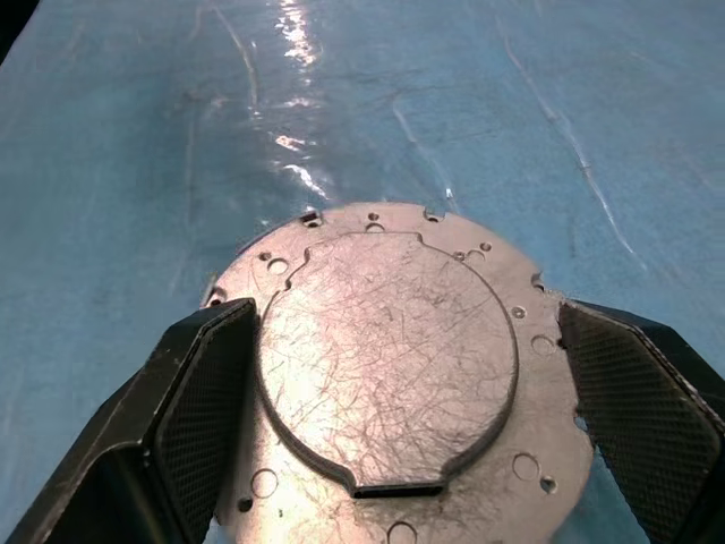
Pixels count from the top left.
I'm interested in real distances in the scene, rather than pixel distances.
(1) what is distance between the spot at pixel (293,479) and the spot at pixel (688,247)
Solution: 15.5 cm.
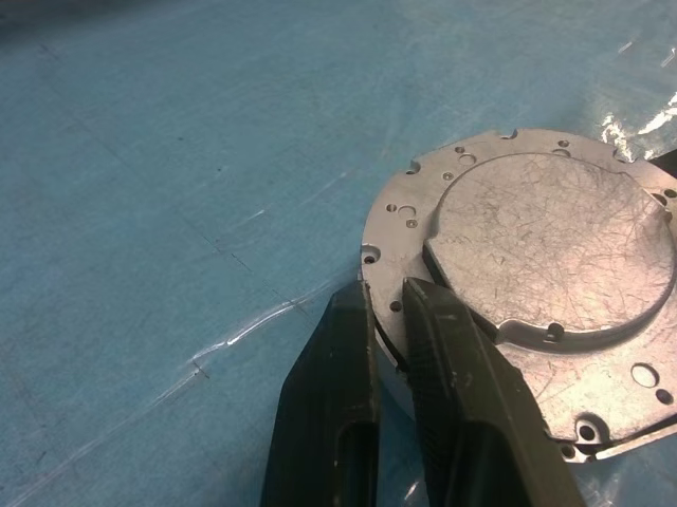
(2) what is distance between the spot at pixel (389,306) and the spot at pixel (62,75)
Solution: 23.8 cm.
